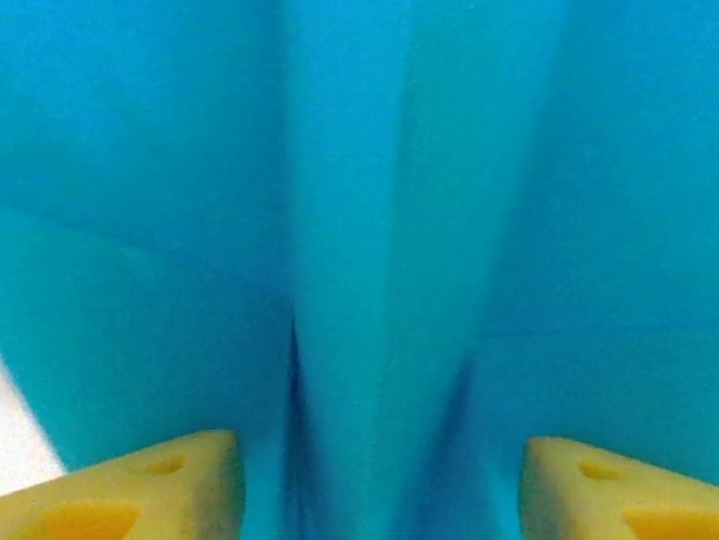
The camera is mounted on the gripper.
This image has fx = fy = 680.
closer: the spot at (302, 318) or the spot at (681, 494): the spot at (681, 494)
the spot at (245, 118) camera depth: 9.6 cm
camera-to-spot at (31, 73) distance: 9.5 cm
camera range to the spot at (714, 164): 9.2 cm
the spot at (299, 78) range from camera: 9.6 cm
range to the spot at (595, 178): 9.6 cm
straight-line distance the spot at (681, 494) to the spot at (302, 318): 5.3 cm
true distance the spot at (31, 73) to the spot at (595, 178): 8.2 cm
